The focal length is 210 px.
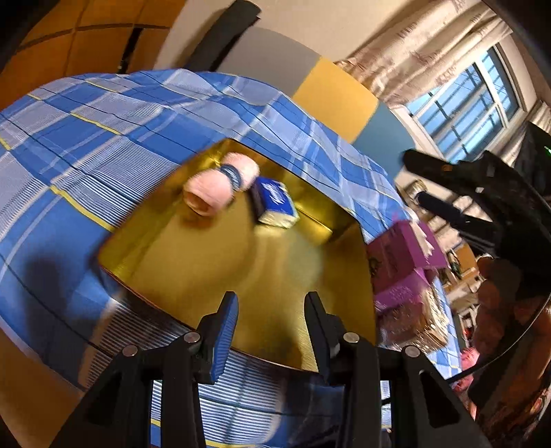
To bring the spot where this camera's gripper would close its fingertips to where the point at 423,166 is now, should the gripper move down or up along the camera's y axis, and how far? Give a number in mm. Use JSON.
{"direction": "up", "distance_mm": 84}

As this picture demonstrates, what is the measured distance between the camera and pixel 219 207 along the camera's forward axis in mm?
252

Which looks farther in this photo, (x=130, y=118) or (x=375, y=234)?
(x=375, y=234)

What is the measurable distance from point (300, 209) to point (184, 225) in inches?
8.11

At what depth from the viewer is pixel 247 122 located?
50.5 centimetres

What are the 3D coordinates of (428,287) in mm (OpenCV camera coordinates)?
(218, 64, 227)

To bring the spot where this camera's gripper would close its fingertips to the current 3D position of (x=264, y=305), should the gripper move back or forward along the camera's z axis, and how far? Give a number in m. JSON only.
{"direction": "forward", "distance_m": 0.095}

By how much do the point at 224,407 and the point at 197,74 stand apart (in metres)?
0.82

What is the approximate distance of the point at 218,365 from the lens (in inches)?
2.89

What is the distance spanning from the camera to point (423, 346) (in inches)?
9.13

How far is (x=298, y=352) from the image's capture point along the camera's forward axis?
210 millimetres

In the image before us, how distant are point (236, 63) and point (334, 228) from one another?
904 mm

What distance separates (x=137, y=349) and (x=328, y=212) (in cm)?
34.9

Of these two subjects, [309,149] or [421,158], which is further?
[309,149]

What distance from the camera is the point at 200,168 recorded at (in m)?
0.27

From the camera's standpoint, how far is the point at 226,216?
27.1 cm

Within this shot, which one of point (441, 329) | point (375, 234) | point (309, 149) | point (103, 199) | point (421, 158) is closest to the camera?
point (421, 158)

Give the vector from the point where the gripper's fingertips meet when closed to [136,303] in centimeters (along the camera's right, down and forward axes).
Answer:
(-11.7, 2.0, 2.4)

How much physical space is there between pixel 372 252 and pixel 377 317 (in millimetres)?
105

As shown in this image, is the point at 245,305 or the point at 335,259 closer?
the point at 245,305

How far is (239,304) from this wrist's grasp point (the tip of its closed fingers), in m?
0.09

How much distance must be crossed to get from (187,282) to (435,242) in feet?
1.04

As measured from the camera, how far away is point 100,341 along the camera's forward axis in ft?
0.38

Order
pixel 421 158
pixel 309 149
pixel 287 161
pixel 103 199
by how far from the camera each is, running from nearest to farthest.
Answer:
pixel 421 158, pixel 103 199, pixel 287 161, pixel 309 149

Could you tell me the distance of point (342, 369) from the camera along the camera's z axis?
6.6cm

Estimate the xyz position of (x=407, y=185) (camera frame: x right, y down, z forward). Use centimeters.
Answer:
(109.9, -44.9, 139.8)

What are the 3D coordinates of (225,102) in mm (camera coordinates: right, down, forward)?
(-126, -387, 493)
